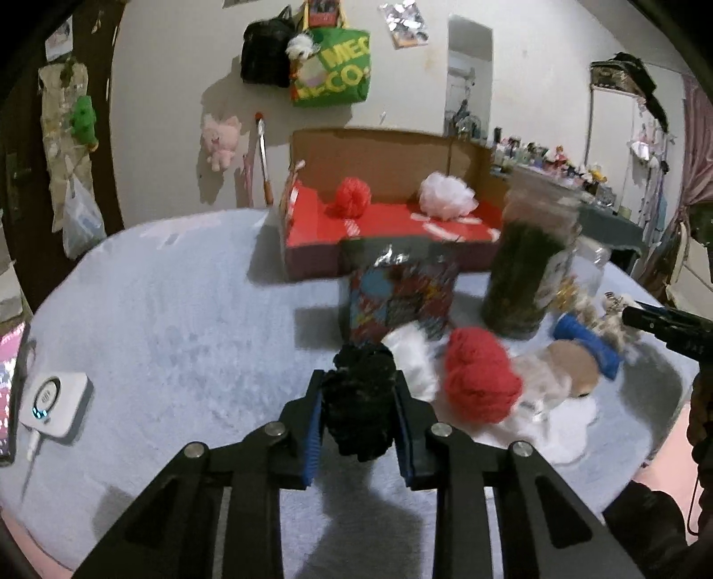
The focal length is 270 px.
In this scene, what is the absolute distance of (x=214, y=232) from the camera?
34.5cm

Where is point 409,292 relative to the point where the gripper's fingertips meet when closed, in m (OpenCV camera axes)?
(0.031, -0.044, 0.028)

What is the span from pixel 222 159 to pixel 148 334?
1094mm

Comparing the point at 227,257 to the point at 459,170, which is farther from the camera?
the point at 459,170

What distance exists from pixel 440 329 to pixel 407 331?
0.032 metres

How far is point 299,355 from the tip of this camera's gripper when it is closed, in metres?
0.056

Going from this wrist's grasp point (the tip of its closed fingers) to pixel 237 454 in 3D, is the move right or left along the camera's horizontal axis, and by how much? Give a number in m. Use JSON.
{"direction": "left", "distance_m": 0.034}

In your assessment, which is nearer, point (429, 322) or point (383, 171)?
point (429, 322)

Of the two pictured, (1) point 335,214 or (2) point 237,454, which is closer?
(2) point 237,454

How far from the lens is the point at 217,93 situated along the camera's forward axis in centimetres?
82.1

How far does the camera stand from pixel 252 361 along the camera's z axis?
16.5cm

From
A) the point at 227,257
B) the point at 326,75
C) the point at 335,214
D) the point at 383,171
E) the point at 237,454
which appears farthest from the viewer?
the point at 326,75

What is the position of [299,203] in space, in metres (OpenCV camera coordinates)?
(-0.077, -0.141, 0.341)

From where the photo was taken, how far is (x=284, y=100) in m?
0.926

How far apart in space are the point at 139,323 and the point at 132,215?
4.660 ft

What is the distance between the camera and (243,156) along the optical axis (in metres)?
1.010

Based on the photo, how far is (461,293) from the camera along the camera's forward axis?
238 mm

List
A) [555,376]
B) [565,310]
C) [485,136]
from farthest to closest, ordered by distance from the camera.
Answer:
[485,136]
[565,310]
[555,376]

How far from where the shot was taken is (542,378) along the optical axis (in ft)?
0.469

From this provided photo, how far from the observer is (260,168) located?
1083mm

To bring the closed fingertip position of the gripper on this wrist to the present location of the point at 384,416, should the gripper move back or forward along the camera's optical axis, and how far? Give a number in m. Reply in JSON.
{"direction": "back", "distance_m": 0.036}

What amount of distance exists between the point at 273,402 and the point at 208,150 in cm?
124.5

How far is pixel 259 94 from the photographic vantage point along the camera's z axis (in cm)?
88.0

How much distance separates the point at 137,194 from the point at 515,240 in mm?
1588

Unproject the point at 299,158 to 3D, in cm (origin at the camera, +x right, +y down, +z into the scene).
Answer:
(-9.4, -24.5, 39.1)

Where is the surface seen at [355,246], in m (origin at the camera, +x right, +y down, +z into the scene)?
(-0.001, -0.037, 0.159)

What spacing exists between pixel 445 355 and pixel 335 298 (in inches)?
4.06
